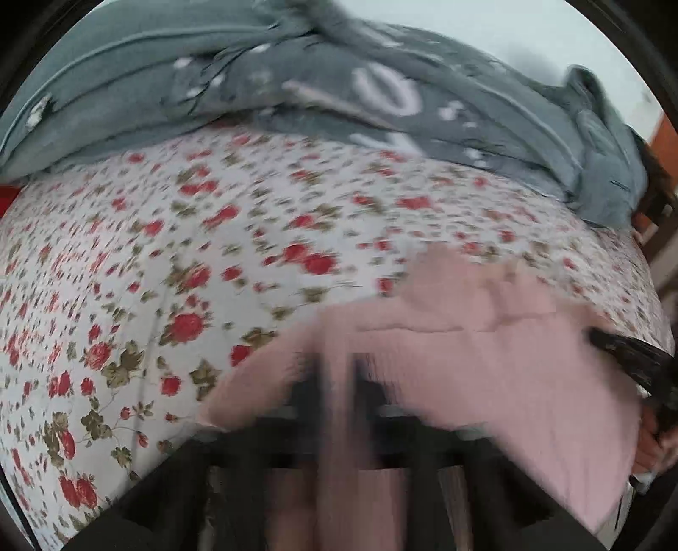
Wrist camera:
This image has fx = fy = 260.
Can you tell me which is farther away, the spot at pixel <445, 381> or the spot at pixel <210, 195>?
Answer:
My answer is the spot at pixel <210, 195>.
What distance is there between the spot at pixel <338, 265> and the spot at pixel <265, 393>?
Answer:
approx 10.9 cm
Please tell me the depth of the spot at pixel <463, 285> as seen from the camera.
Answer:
I'd say 17.7 cm.
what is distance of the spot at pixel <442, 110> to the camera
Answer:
Estimated at 26.6 cm.
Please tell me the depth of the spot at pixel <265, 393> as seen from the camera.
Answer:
Roughly 11.7 cm.
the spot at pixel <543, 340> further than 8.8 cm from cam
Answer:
yes
